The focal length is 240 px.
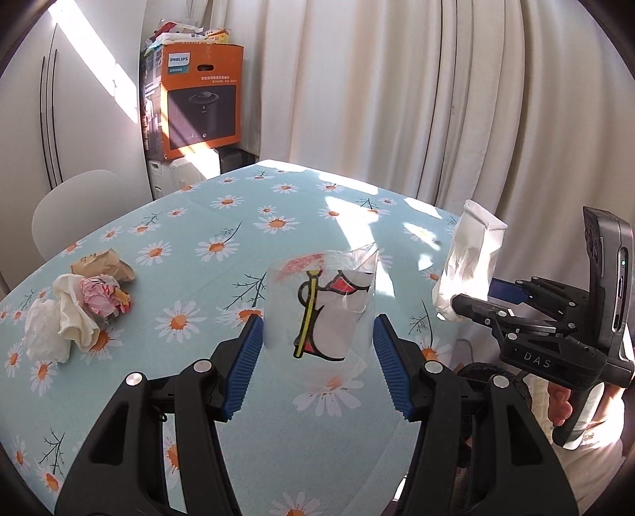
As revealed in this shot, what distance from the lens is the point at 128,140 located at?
0.805 metres

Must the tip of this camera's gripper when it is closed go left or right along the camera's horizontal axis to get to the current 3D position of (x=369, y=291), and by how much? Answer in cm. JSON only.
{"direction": "right", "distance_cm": 2.2}

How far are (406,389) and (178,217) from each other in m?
0.439

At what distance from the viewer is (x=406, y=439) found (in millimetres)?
139

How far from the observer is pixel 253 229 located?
365 mm

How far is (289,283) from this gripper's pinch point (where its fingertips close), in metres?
0.039

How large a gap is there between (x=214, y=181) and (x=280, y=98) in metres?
0.670

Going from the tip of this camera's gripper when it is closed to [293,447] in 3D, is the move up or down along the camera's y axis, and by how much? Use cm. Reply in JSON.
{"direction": "down", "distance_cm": 9.9}

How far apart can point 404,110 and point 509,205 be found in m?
0.484

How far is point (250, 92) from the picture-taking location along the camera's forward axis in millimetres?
1001

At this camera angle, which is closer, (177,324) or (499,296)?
(499,296)

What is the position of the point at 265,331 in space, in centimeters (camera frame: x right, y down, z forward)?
(-2.5, 3.5, 11.3)

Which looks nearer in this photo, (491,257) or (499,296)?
(491,257)

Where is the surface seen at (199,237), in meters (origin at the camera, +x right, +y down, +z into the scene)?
(-0.177, -0.032, 0.340)

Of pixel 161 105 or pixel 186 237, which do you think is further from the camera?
pixel 161 105

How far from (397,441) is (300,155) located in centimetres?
105.5

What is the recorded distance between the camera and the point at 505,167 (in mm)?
547

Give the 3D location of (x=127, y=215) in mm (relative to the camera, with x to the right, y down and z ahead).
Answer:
(-395, -90, 393)

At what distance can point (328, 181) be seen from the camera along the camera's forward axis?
0.560 meters

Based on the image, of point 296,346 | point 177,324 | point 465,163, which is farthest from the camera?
point 465,163

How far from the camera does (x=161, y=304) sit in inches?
9.00

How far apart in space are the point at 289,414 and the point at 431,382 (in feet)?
0.430

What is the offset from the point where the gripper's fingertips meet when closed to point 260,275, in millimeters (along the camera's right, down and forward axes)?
(-65, -14, 152)

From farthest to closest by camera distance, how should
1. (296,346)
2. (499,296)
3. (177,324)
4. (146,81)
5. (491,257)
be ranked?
(146,81)
(177,324)
(499,296)
(491,257)
(296,346)

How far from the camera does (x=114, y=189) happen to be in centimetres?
60.0

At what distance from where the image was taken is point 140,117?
0.803 meters

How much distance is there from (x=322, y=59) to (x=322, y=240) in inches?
32.56
